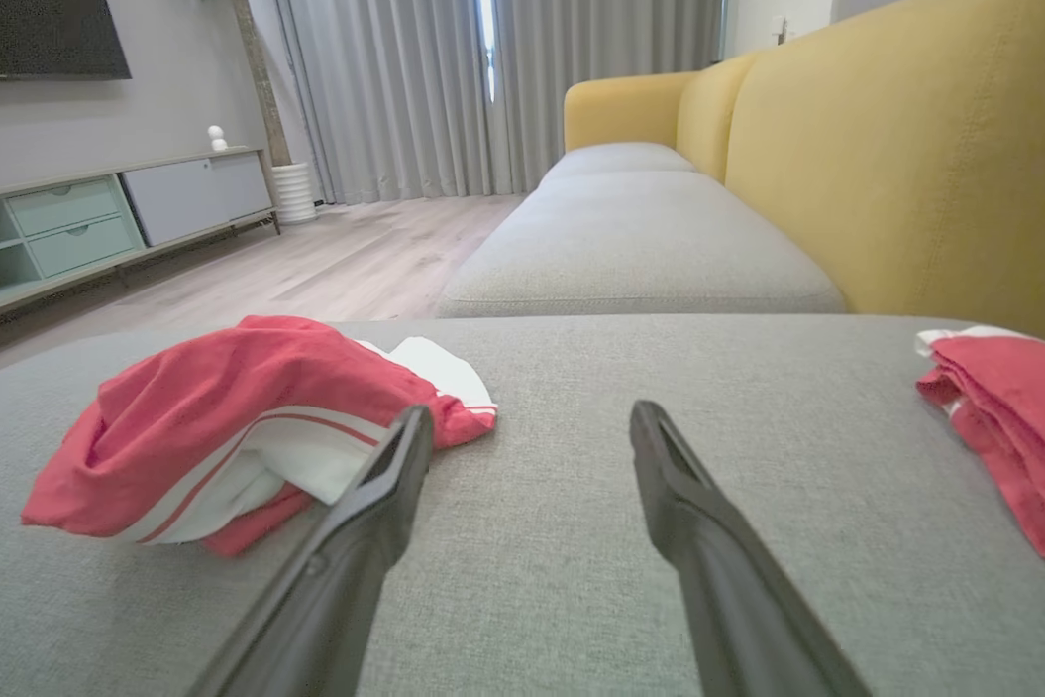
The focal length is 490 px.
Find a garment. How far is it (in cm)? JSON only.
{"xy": [231, 430], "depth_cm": 20.6}
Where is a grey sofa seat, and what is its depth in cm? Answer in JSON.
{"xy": [530, 606], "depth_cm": 20.0}
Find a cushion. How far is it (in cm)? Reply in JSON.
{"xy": [631, 242], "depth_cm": 74.4}
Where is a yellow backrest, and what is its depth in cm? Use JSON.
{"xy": [944, 155], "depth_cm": 48.9}
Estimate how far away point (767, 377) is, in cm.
33.5
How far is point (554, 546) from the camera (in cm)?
22.2
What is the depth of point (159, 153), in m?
2.526
